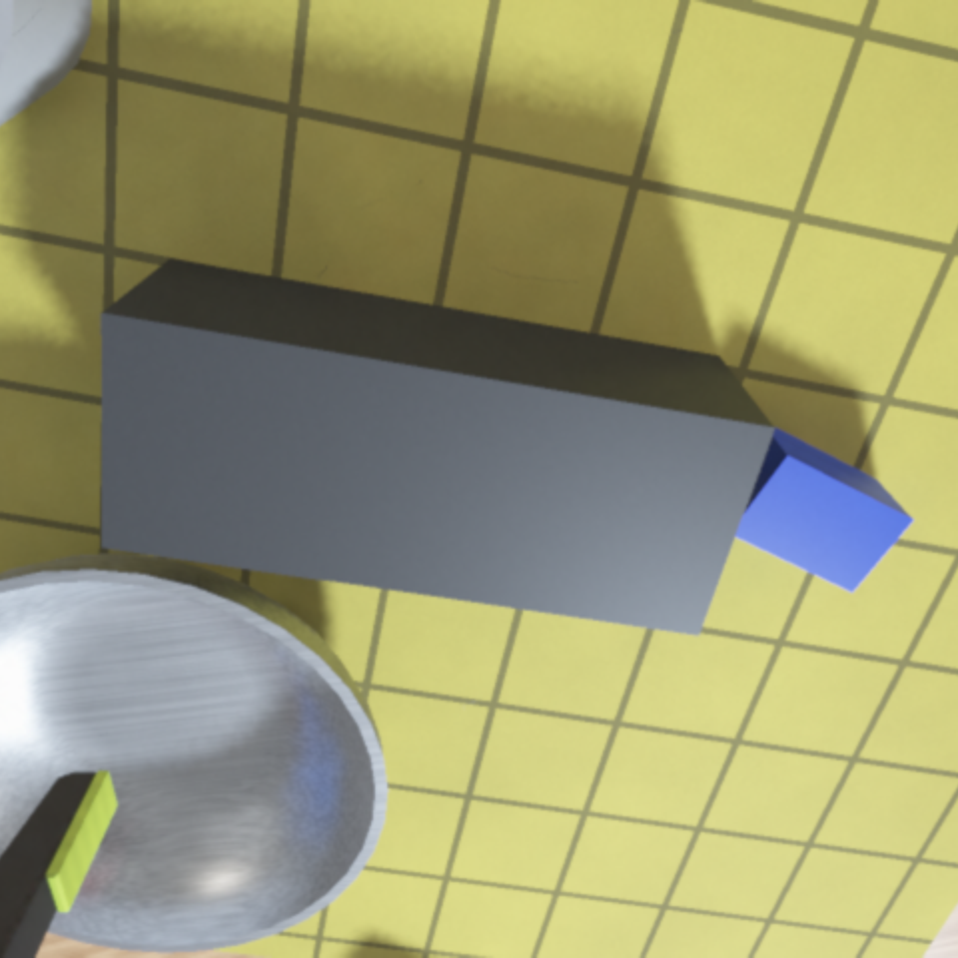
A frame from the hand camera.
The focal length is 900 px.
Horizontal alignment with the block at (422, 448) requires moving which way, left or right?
left
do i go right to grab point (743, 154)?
yes
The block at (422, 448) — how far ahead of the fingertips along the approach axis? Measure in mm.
~81 mm
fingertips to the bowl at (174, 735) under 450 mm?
yes
